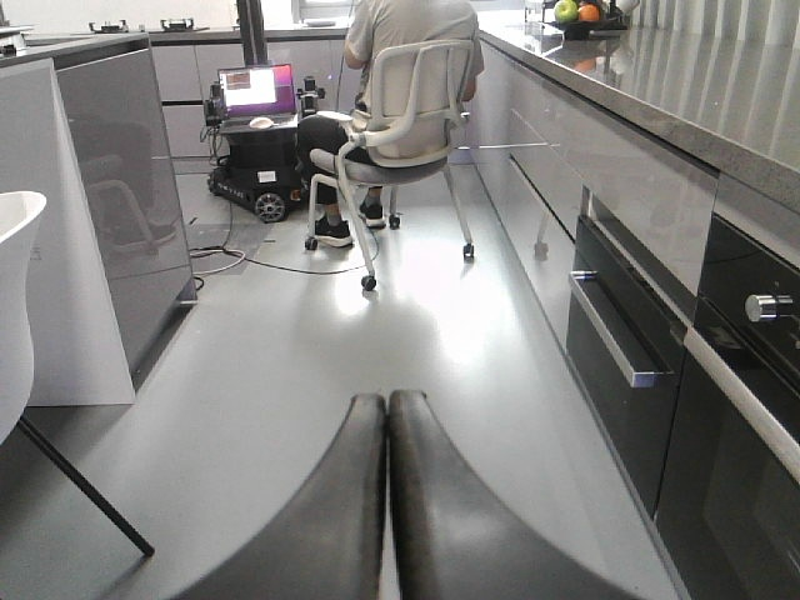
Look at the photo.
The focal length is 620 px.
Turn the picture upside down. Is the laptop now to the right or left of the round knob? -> Right.
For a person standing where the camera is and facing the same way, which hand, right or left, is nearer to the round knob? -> Right.
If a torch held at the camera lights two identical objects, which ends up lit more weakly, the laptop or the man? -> The laptop.
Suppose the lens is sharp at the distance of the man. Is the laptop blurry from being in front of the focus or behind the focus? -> Behind the focus.
